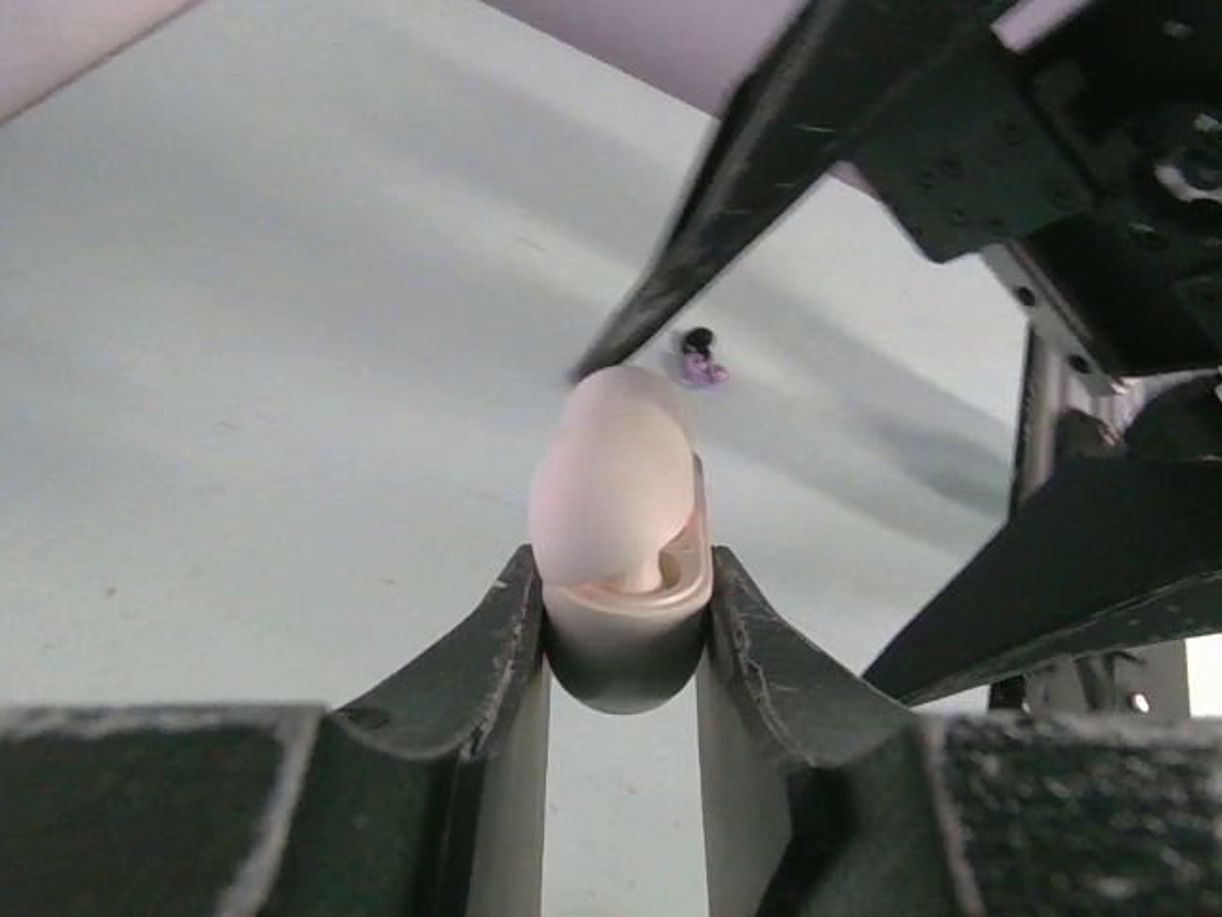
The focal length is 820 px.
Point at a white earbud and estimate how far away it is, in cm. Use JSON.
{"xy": [617, 495], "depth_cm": 10.9}
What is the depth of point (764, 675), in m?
0.087
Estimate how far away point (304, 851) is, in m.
0.039
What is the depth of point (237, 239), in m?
0.515
